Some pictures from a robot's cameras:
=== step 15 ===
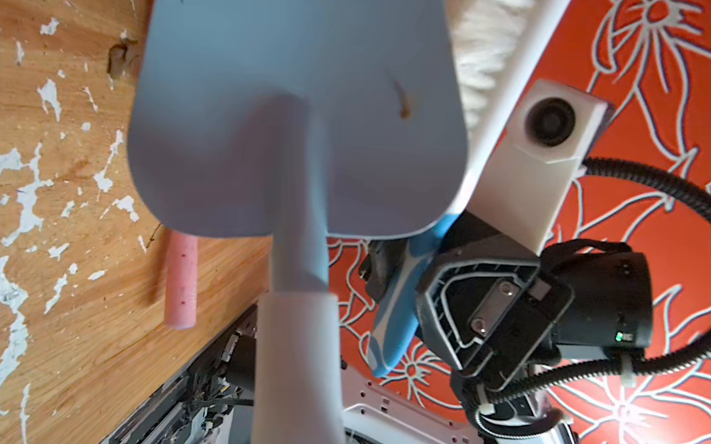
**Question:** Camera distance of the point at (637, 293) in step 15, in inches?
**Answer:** 10.7

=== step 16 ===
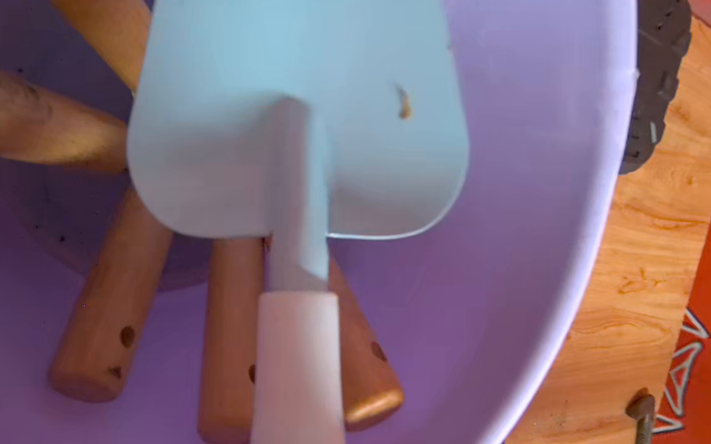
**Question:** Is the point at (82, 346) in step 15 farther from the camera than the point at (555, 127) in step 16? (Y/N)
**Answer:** Y

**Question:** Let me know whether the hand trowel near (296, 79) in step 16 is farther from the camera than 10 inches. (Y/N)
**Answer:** N

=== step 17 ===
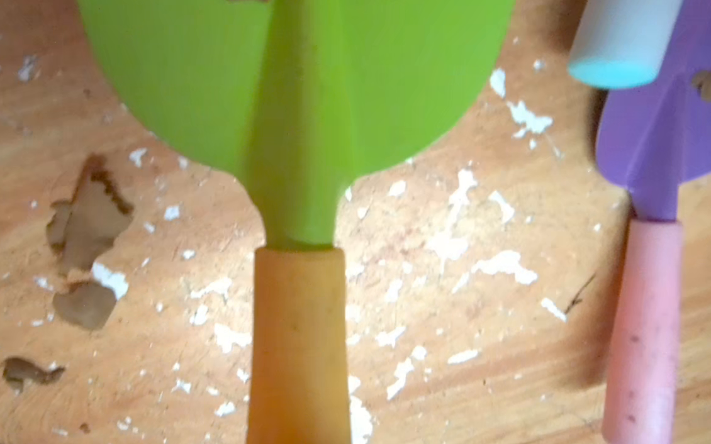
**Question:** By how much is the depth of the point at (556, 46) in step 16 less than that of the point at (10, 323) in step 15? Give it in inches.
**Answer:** 2.0

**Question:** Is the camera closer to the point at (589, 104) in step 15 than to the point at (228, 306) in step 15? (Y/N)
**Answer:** Y

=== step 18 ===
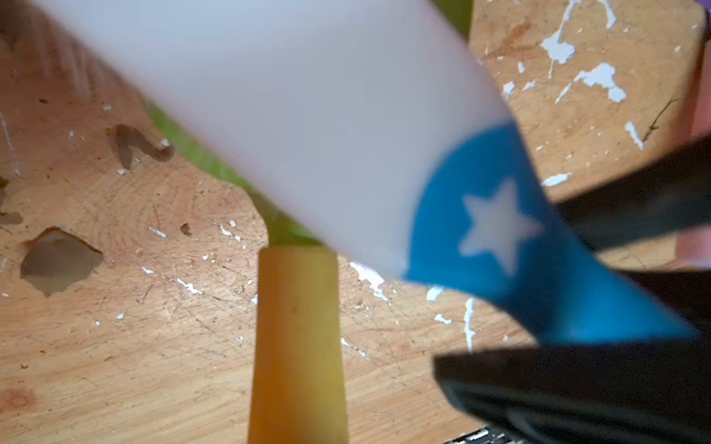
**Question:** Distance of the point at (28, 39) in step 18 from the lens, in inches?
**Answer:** 5.2

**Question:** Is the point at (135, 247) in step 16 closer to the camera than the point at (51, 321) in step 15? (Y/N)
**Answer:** Y

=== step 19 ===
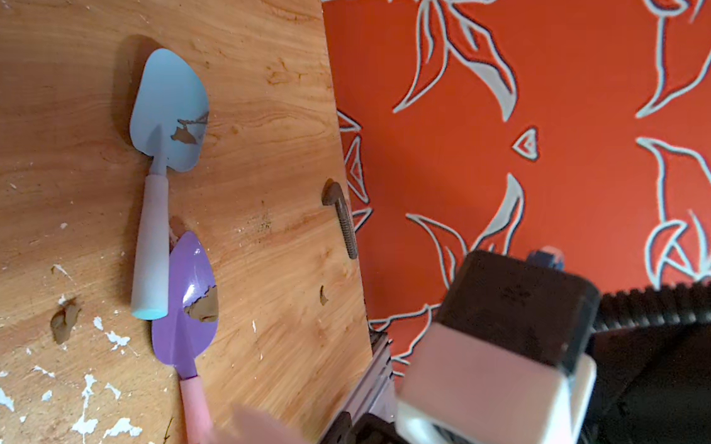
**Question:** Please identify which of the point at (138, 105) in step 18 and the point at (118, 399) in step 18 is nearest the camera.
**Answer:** point at (138, 105) in step 18

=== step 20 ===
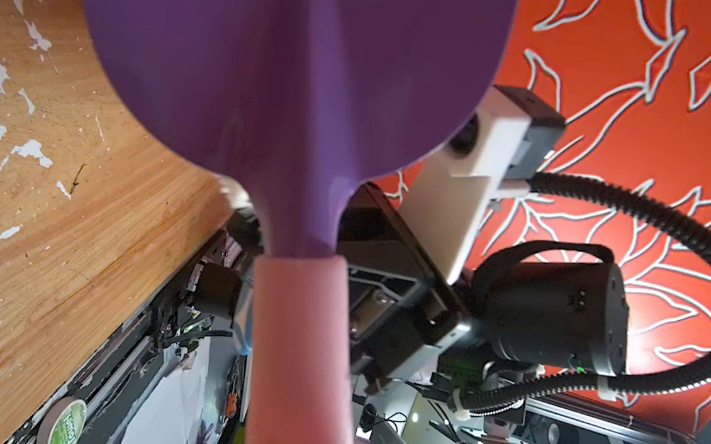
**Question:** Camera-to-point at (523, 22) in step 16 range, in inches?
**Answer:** 5.7

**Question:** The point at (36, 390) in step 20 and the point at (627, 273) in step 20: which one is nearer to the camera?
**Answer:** point at (36, 390) in step 20

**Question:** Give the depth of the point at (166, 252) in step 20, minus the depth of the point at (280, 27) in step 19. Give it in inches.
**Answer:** -3.7

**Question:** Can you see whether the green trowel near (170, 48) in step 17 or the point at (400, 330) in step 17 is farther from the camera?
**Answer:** point at (400, 330) in step 17

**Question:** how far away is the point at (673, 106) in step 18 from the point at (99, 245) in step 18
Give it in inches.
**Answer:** 11.2

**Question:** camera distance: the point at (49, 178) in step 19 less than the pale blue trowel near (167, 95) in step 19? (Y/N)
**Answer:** Y

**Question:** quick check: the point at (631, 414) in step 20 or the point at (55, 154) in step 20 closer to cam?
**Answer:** point at (55, 154) in step 20

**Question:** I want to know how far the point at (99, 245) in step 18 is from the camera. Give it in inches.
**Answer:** 6.2

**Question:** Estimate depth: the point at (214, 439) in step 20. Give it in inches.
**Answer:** 34.1

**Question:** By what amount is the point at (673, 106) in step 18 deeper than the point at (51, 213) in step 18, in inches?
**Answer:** 3.9

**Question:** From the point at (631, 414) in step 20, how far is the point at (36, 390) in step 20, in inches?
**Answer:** 39.8

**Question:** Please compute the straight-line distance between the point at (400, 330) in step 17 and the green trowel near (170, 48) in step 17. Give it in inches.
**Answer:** 6.2

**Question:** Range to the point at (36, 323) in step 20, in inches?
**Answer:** 10.1

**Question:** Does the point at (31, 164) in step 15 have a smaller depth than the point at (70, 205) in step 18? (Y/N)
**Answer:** N

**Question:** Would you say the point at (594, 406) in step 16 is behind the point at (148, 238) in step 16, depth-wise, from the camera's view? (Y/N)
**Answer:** Y

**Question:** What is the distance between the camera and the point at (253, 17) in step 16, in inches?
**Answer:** 4.2

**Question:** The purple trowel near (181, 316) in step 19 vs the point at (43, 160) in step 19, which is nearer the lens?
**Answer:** point at (43, 160) in step 19

